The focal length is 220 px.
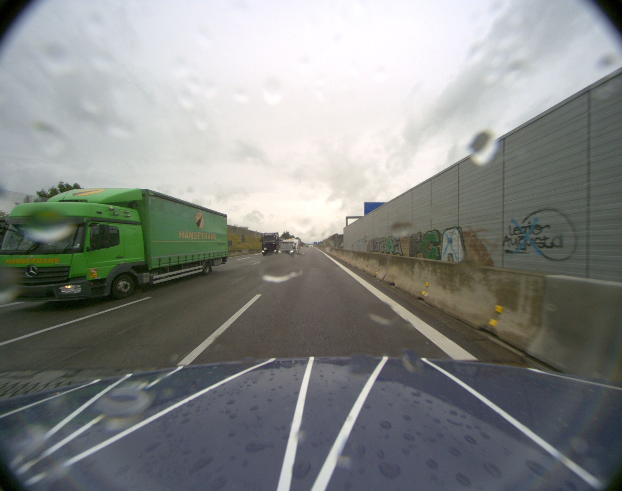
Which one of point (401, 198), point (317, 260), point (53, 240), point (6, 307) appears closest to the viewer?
point (53, 240)

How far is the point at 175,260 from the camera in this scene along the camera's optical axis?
30.3 feet

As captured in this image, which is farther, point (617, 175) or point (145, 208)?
point (145, 208)

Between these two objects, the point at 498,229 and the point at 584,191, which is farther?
the point at 498,229

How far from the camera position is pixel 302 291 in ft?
26.6

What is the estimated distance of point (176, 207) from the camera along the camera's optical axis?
9.42m

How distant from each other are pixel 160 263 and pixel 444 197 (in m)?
11.9

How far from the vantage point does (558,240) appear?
5.08m

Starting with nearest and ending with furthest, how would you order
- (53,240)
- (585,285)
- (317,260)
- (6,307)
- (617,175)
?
1. (617,175)
2. (585,285)
3. (53,240)
4. (6,307)
5. (317,260)

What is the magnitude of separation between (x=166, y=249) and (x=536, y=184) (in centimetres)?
1203

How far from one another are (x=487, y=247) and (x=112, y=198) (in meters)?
12.3

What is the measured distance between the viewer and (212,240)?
41.6ft

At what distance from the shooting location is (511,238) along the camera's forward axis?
6.22m

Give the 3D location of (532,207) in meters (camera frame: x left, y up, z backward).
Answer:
(-5.68, 1.05, -5.65)

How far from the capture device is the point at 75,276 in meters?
5.75

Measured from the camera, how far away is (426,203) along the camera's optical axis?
35.9 feet

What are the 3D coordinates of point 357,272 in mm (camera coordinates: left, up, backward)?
(-2568, -1397, -12295)

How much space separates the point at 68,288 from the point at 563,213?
1226 centimetres

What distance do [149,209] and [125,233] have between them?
1.25 m

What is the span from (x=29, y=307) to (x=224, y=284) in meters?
5.63

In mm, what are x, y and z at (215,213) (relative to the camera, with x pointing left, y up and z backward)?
(5852, 2058, -13269)

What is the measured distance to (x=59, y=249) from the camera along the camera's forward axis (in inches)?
256

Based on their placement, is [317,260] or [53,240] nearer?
[53,240]
